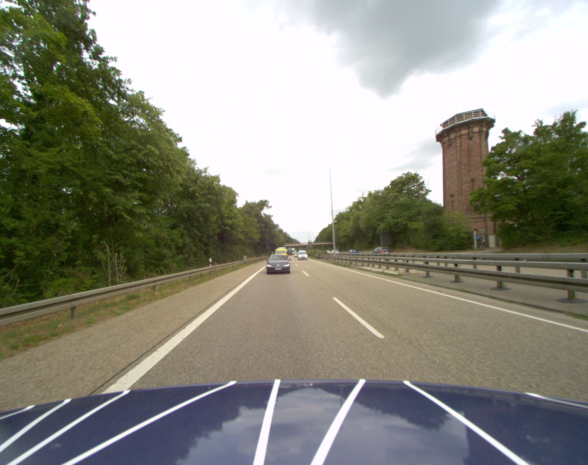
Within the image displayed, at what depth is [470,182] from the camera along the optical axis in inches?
1832

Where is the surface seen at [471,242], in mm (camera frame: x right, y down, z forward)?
(26316, 1722, 39453)

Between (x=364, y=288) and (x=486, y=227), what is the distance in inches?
1774

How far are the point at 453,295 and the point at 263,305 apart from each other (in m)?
6.62

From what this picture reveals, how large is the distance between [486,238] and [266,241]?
178ft

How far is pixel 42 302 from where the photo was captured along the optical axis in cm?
833

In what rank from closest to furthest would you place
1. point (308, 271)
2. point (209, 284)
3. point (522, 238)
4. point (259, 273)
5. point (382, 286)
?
point (382, 286) < point (209, 284) < point (259, 273) < point (308, 271) < point (522, 238)

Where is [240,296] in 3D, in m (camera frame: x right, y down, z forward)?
(-2.15, 2.53, 9.62)

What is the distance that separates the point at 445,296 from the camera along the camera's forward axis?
881cm

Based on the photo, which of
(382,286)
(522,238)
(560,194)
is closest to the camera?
(382,286)

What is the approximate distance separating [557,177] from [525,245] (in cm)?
677

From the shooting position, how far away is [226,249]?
3342cm

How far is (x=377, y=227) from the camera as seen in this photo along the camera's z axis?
2638 inches

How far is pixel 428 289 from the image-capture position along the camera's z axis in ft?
34.1

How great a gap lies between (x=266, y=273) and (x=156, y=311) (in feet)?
40.7

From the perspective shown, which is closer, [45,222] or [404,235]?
[45,222]

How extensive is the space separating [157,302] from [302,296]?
5281 millimetres

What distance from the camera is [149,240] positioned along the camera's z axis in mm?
16768

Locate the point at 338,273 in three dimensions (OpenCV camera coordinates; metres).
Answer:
(3.19, 3.10, 18.76)

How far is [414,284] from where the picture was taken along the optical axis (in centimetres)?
1188

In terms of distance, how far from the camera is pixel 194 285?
12.7 metres

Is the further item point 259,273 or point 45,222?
point 259,273

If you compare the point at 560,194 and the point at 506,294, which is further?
the point at 560,194
